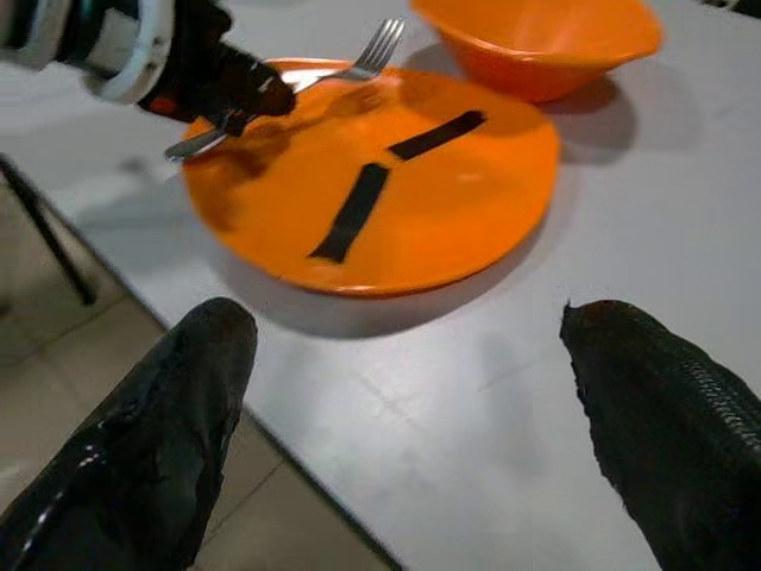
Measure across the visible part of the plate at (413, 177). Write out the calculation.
Real size ≈ 20.2 cm
Endpoints: (203, 219), (557, 149)
Size in pixels = √((557 − 203)² + (219 − 149)²) = 361 px
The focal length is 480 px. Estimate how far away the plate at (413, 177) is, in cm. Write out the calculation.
Depth = focal length × real size ÷ size in pixels = 480 × 20.2 ÷ 361 = 26.9 cm
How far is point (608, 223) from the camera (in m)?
0.27
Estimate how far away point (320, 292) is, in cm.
22.0
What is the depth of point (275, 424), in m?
0.19
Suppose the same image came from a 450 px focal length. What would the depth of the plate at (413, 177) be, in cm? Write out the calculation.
Depth = focal length × real size ÷ size in pixels = 450 × 20.2 ÷ 361 = 25.2 cm
